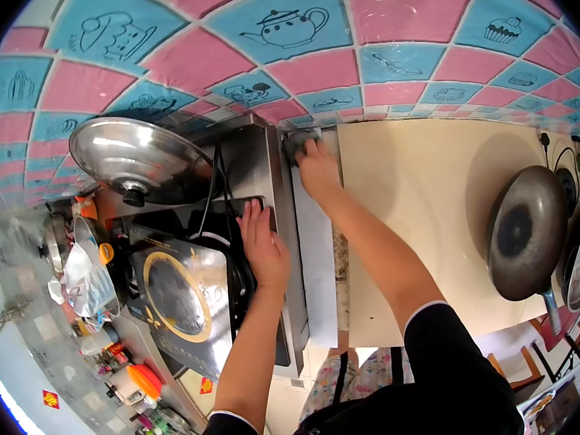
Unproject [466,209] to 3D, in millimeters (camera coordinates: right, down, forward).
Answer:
(414, -21, 401)

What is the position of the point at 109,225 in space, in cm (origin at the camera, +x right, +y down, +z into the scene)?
(-73.0, 2.9, 67.7)

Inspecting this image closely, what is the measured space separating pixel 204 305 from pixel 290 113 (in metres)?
0.379

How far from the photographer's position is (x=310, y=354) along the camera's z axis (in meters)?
1.404

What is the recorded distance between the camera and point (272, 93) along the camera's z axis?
0.866 ft

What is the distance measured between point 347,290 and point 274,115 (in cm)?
44.7

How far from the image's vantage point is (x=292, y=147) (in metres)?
0.477

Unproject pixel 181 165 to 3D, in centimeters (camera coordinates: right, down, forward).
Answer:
(-16.5, -8.0, 30.4)

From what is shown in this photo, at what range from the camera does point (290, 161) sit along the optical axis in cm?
51.8

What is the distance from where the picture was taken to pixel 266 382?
0.951 feet

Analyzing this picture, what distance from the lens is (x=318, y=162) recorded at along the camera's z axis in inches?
16.13

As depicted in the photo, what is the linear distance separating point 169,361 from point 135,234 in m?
0.850

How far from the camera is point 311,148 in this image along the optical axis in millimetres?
451

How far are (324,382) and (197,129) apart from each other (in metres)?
0.734

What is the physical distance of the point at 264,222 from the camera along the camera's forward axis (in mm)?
364

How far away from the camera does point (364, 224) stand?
1.152 ft
